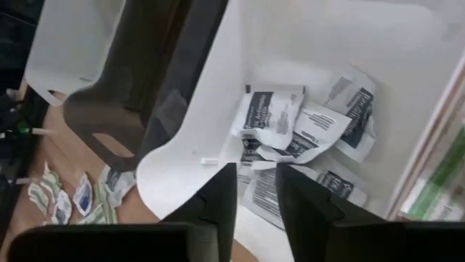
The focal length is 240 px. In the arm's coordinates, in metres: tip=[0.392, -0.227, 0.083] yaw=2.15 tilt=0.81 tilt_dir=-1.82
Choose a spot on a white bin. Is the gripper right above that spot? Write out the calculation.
White bin: pixel (286, 41)
Where the gripper would land: (310, 173)
Offset right in the picture ≈ -0.013 m
Offset up in the picture ≈ 0.108 m
Picture right, in the arm's axes = (cos(yaw), sin(yaw)) = (cos(2.15), sin(2.15)) = (-0.547, 0.837)
Picture up, in the arm's axes = (-sin(yaw), cos(yaw)) = (-0.837, -0.547)
Move = offset right × picture right + offset up × picture up = -0.013 × (-0.547, 0.837) + 0.108 × (-0.837, -0.547) = (-0.083, -0.070) m
Target = tip + move = (0.392, -0.227) + (-0.083, -0.070) = (0.309, -0.297) m
Length of the move = √((-0.083)² + (-0.070)²) = 0.109 m
Lined up (within 0.02 m)? 0.109 ≥ 0.02, so no
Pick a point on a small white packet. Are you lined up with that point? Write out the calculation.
Small white packet: pixel (83, 195)
Where the gripper would land: (310, 173)
Offset right in the picture ≈ -0.334 m
Offset up in the picture ≈ -0.028 m
Picture right, in the arm's axes = (cos(yaw), sin(yaw)) = (cos(2.15), sin(2.15)) = (-0.547, 0.837)
Picture up, in the arm's axes = (-sin(yaw), cos(yaw)) = (-0.837, -0.547)
Move = offset right × picture right + offset up × picture up = -0.334 × (-0.547, 0.837) + (-0.028) × (-0.837, -0.547) = (0.206, -0.264) m
Target = tip + move = (0.392, -0.227) + (0.206, -0.264) = (0.598, -0.491) m
Length of the move = √(0.206² + (-0.264)²) = 0.335 m
Lined up (within 0.02 m)? 0.335 ≥ 0.02, so no
